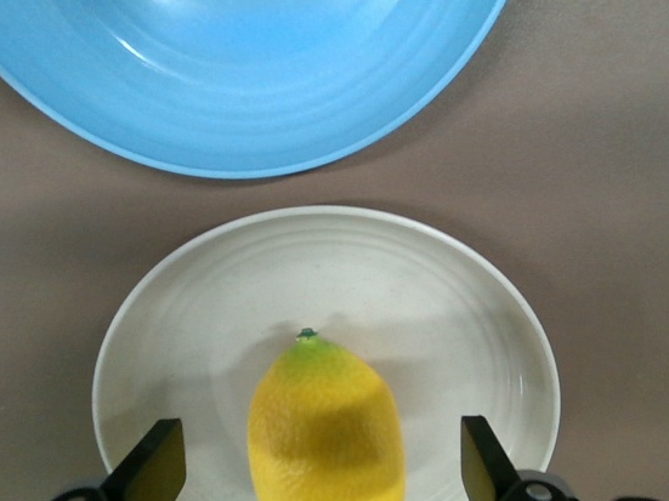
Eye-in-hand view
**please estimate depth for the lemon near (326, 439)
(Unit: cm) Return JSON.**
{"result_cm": 16.1}

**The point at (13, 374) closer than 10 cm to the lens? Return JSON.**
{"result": false}

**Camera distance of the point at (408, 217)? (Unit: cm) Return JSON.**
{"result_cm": 18.8}

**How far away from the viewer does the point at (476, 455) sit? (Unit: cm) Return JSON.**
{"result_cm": 12.7}

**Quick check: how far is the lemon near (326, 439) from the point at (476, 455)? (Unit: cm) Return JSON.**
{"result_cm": 5.5}

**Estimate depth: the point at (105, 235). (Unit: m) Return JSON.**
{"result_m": 0.188}

